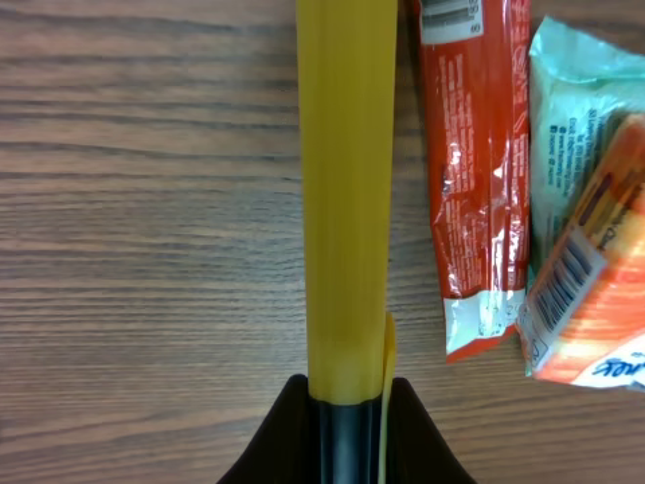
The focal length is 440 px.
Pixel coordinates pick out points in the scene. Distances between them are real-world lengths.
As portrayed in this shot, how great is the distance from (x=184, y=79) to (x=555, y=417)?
0.211m

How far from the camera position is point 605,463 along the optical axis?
0.721 ft

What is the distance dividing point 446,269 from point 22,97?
13.1cm

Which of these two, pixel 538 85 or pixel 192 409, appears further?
pixel 192 409

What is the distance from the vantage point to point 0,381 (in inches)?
7.59

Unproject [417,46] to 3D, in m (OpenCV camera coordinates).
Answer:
(0.025, -0.052, 0.113)

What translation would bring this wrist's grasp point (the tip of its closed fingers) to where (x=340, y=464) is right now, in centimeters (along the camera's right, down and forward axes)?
(-0.5, -0.4, -3.5)

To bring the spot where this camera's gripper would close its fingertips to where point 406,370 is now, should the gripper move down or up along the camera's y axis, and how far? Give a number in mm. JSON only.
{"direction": "down", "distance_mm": 20}

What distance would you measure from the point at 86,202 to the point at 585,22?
0.505 ft

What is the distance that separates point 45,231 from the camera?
0.150 metres

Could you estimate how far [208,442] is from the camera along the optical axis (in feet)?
0.703

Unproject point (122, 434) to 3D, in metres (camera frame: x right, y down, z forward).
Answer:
(-0.094, 0.091, 0.213)

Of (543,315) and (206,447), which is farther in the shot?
(206,447)

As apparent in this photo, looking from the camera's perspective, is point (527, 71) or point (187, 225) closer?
point (527, 71)

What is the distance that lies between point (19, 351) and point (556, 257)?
0.200m

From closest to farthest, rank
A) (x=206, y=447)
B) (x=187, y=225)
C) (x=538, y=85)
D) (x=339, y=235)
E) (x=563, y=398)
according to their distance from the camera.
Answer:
1. (x=339, y=235)
2. (x=538, y=85)
3. (x=187, y=225)
4. (x=563, y=398)
5. (x=206, y=447)

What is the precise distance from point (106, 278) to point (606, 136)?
0.161m

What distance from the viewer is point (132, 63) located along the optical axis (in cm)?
11.9

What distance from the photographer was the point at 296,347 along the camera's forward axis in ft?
0.581

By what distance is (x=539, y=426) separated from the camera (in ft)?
0.666

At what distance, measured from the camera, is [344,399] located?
72 millimetres

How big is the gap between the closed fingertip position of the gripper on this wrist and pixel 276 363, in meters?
0.093

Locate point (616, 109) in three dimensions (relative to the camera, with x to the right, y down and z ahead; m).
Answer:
(0.067, -0.030, 0.093)

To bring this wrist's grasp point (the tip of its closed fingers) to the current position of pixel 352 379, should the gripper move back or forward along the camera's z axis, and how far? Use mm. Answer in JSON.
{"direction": "back", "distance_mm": 24}

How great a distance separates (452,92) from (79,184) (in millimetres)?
114

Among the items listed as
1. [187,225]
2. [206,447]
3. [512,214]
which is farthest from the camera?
[206,447]

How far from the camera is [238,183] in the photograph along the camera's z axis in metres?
0.137
